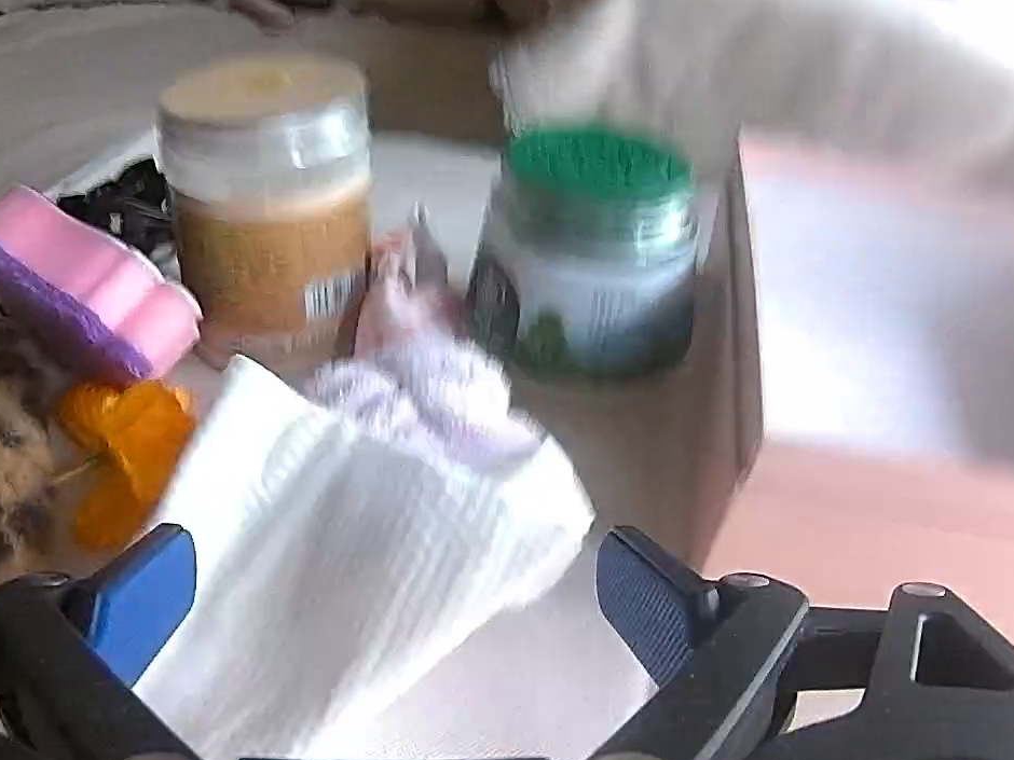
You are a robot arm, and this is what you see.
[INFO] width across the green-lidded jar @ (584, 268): 0.074 m.
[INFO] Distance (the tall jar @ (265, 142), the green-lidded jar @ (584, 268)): 0.110 m.
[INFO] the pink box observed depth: 0.284 m.
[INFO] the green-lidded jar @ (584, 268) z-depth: 0.253 m.
